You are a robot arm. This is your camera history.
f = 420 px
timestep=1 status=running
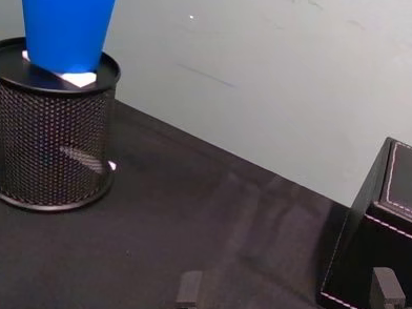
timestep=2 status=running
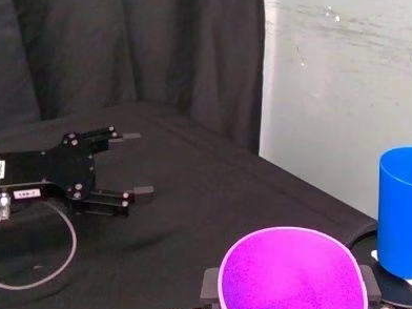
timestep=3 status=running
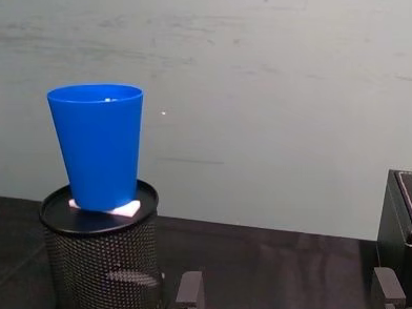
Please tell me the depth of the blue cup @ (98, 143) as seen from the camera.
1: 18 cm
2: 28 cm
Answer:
2
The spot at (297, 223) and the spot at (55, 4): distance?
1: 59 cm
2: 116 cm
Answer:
1
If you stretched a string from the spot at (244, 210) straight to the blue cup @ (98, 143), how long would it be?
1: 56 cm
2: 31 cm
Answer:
1
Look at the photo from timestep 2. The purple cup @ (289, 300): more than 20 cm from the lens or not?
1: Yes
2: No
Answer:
2
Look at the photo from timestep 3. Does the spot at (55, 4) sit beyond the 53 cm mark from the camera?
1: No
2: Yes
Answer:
2
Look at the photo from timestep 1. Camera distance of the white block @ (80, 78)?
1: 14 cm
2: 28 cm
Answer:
2
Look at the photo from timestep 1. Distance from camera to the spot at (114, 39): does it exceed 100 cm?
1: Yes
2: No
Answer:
2
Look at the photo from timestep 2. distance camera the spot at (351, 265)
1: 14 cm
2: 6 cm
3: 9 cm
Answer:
1
